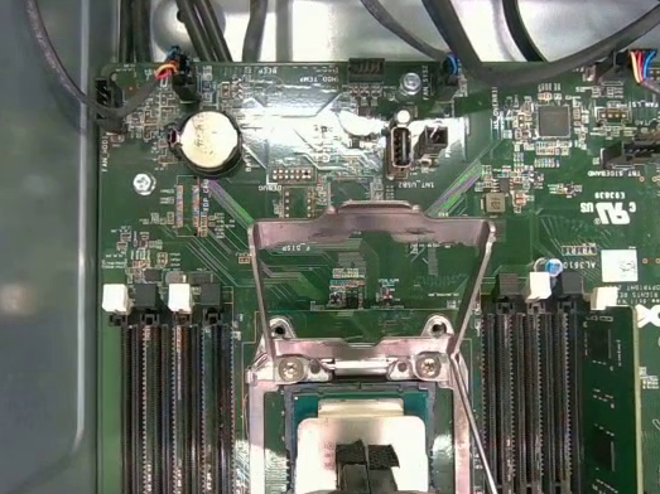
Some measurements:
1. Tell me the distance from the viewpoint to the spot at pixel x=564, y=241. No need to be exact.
7 inches
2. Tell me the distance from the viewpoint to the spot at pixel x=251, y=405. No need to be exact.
7 inches
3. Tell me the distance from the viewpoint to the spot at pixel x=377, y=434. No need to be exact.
6 inches
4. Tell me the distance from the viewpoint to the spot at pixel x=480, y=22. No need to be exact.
8 inches
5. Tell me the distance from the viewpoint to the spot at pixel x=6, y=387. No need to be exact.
5 inches
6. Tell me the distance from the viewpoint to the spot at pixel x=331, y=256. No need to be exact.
7 inches
